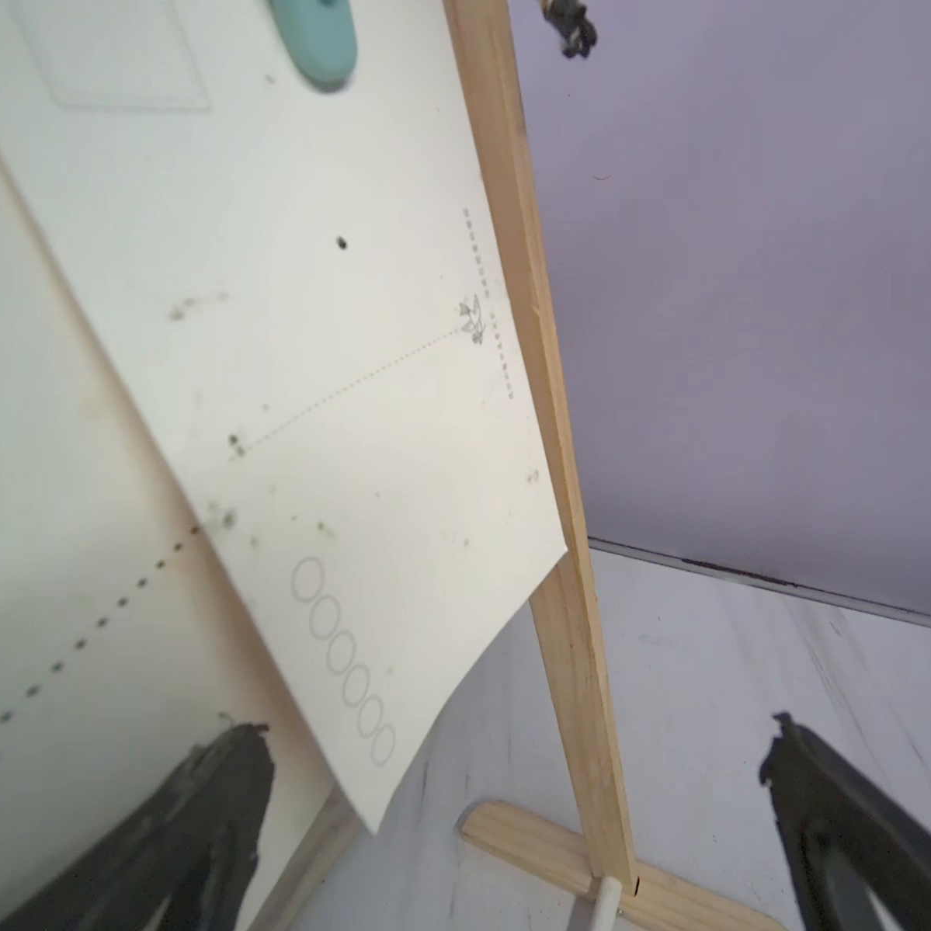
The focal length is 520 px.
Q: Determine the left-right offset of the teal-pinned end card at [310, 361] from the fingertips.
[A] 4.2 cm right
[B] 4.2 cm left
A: B
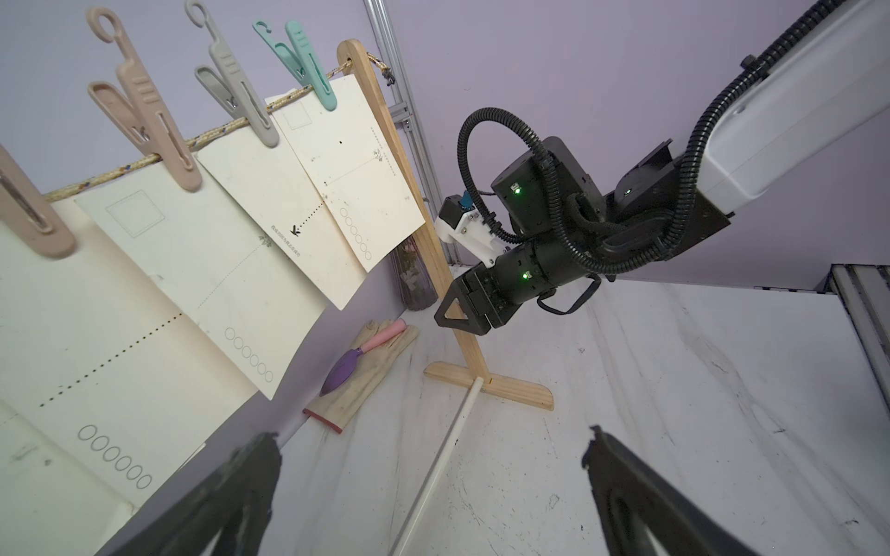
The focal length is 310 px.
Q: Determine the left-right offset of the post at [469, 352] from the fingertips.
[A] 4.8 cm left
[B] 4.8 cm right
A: B
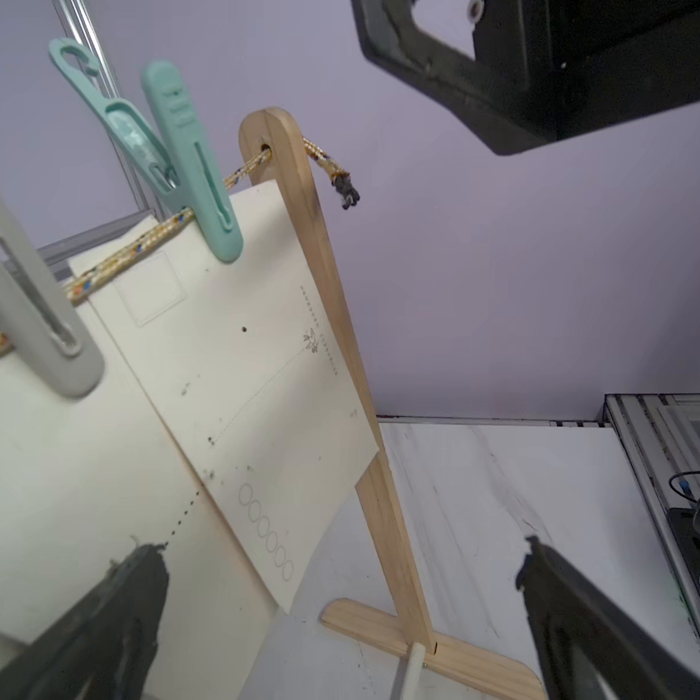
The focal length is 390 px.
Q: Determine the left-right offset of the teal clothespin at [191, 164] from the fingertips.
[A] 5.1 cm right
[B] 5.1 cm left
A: B
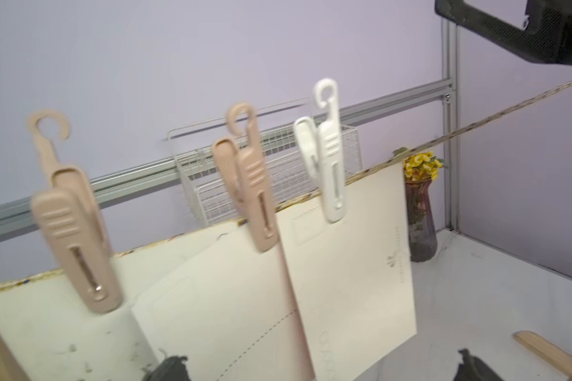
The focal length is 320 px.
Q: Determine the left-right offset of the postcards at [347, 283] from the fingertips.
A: 1.4 cm right.
